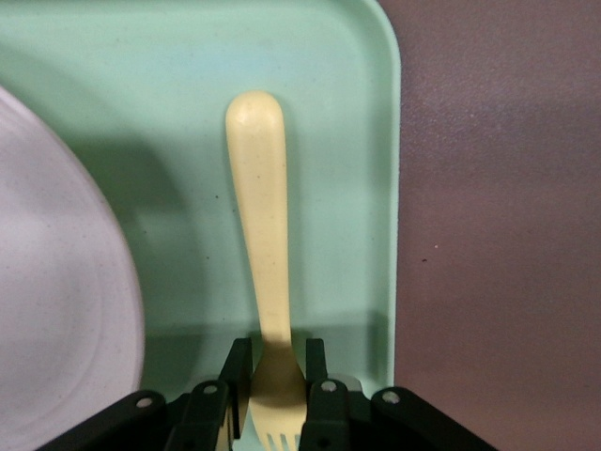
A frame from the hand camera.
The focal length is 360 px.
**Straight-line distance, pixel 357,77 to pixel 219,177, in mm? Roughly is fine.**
Pixel 357,77 and pixel 219,177 sit about 65 millimeters from each other.

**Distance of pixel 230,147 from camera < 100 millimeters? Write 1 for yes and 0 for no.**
0

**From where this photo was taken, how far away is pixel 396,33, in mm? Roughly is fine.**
Along the camera's viewing axis, pixel 396,33 is 135 millimeters out.

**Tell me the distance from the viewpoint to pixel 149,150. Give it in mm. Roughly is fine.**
Relative to the camera, pixel 149,150 sits at a depth of 139 millimeters.

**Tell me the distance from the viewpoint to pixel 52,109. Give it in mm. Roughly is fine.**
Pixel 52,109 is at a depth of 134 millimeters.

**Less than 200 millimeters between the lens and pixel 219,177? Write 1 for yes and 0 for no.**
1

